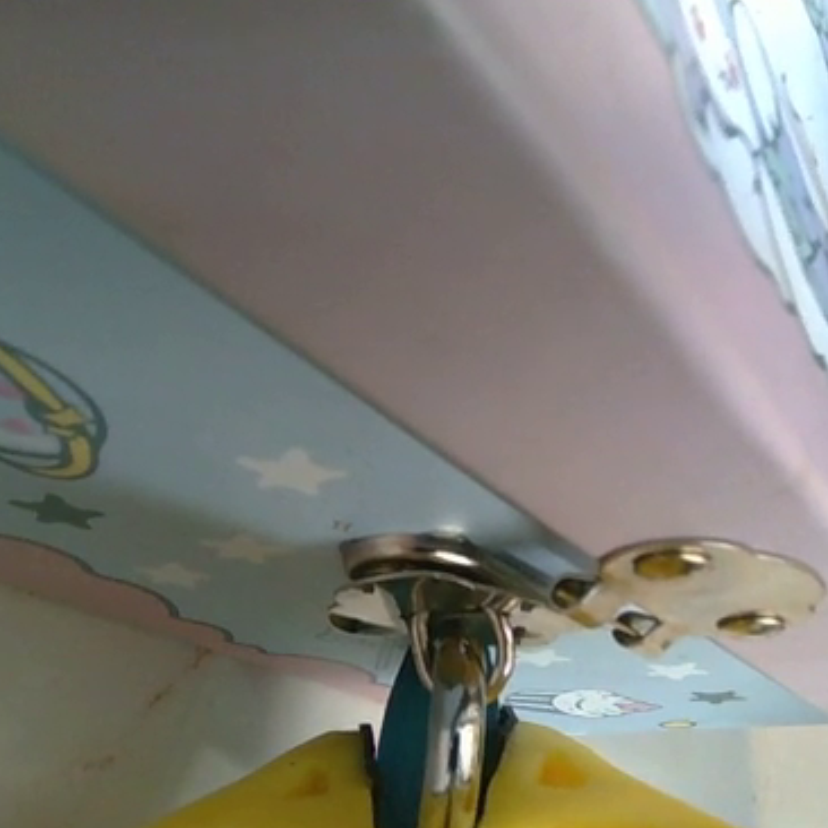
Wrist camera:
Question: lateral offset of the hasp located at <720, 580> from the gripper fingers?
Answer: Right 2.2 centimeters

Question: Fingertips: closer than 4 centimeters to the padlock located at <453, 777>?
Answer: Yes

